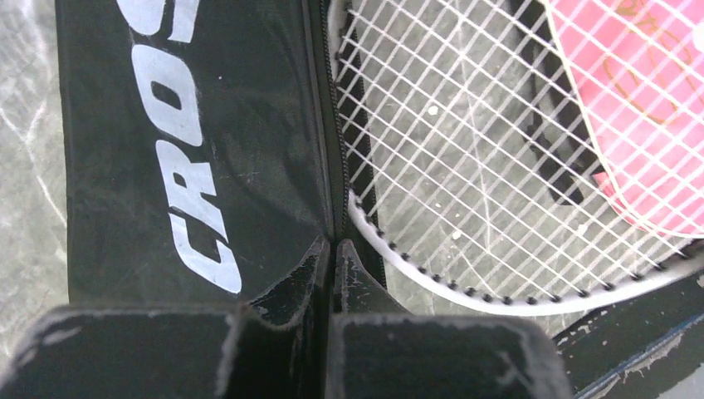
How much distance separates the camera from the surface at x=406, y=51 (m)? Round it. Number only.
0.24
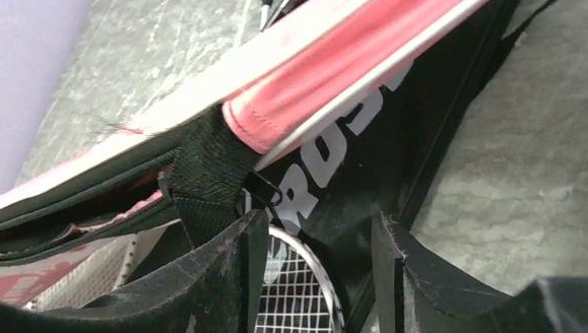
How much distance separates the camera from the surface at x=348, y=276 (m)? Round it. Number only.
0.28
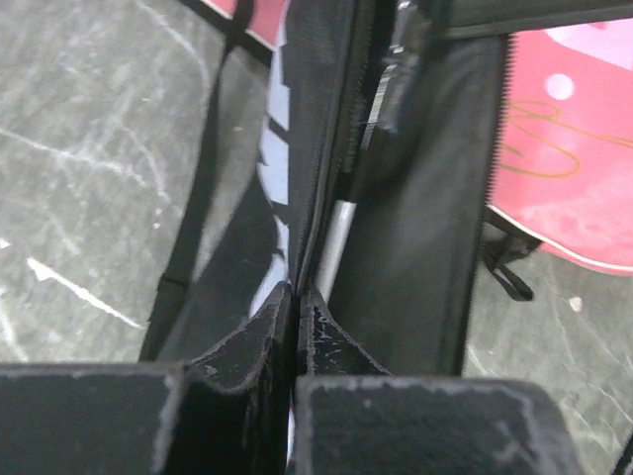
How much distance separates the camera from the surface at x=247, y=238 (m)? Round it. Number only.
0.30
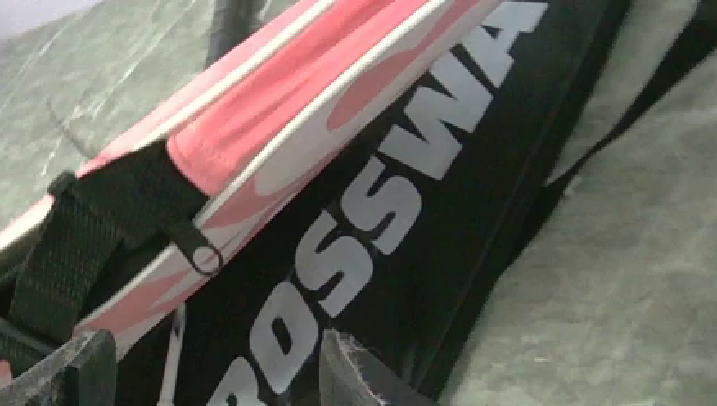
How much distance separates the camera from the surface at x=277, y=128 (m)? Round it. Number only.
0.23
